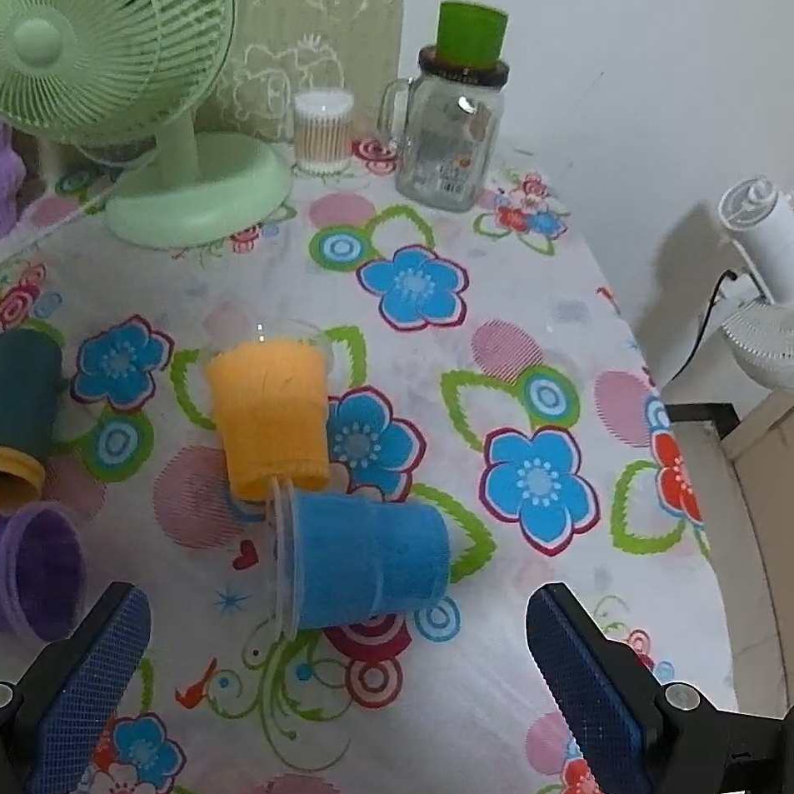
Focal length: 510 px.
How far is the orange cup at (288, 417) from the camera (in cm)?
27.1
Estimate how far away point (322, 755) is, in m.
0.23
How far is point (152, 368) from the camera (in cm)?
33.2
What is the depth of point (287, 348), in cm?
26.0
